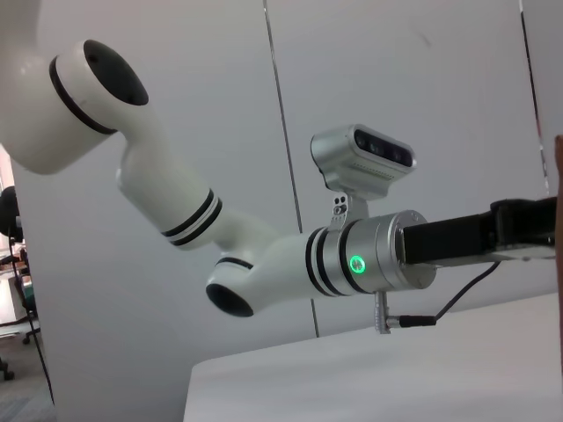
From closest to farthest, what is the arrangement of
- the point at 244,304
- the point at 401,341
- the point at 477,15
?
the point at 244,304
the point at 401,341
the point at 477,15

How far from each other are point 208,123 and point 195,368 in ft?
1.151

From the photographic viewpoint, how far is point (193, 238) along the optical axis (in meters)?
0.491

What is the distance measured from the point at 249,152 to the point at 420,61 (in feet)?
0.975

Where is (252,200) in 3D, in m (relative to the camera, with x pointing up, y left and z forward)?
(0.018, 0.052, 0.791)

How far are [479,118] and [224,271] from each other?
0.522 m

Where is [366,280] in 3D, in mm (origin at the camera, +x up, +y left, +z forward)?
(-55, -62, 423)

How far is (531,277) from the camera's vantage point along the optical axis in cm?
84.8

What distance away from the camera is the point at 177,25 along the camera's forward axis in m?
0.771

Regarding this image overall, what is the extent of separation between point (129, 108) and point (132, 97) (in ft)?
0.033

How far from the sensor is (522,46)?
83.4 centimetres

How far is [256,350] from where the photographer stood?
806 millimetres

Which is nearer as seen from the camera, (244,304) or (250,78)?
(244,304)

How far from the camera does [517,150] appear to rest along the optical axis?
0.840 meters

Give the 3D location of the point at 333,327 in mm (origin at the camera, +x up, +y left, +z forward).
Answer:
(-176, -70, 813)

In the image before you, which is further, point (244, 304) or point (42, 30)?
point (42, 30)

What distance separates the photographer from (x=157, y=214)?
47.5 cm

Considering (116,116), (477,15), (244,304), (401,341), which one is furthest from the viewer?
(477,15)

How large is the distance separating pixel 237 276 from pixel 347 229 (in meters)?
0.123

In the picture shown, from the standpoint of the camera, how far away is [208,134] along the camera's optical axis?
2.561 ft

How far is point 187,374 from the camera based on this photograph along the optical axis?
798 millimetres

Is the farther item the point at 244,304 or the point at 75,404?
the point at 75,404

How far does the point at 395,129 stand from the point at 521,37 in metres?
0.245
